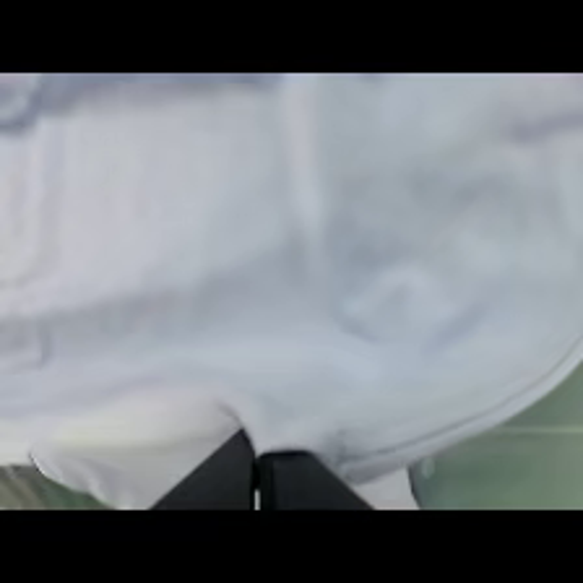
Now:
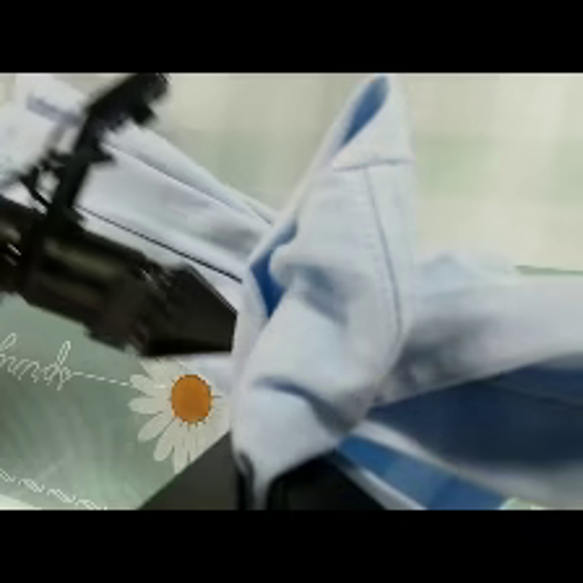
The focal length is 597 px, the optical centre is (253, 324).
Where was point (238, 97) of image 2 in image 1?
out of view
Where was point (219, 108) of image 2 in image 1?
out of view
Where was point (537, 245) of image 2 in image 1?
out of view
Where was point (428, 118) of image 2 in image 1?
out of view
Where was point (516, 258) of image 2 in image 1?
out of view
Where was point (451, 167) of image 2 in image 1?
out of view
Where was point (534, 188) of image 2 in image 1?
out of view
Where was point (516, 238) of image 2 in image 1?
out of view
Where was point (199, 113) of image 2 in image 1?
out of view
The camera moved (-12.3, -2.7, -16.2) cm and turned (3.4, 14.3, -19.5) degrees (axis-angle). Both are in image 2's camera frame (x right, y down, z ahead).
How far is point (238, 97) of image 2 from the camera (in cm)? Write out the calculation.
Match in image 1: out of view, so can't triangulate
Depth by eye: about 46.8 cm
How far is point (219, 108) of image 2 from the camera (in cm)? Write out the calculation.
Match in image 1: out of view, so can't triangulate
Depth by eye: about 47.4 cm
